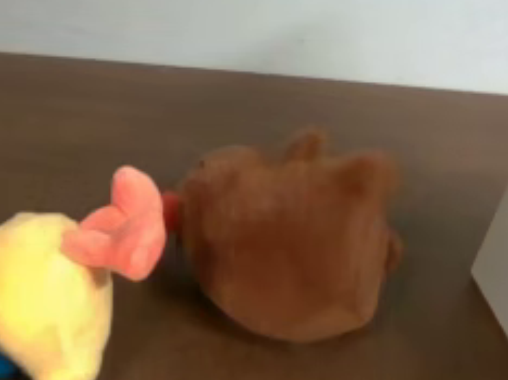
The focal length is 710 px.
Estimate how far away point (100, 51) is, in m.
0.633
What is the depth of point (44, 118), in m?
0.530
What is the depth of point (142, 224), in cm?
29.3
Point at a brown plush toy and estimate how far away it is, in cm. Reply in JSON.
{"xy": [278, 220], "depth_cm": 32.8}
